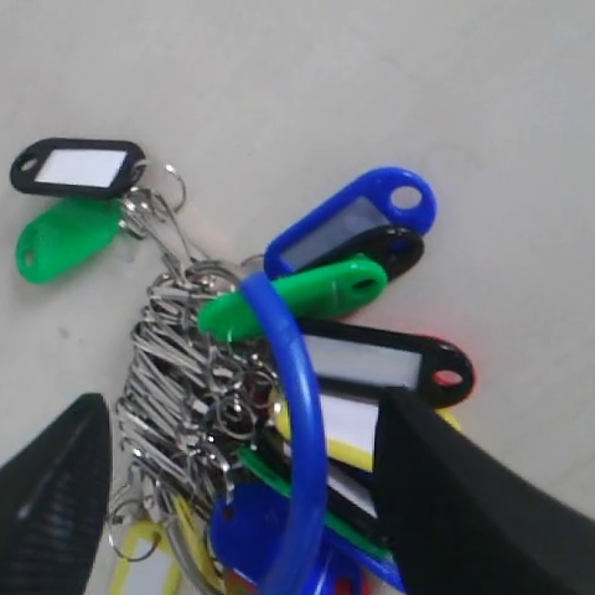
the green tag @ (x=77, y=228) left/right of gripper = left
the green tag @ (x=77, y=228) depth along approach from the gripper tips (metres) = 0.086
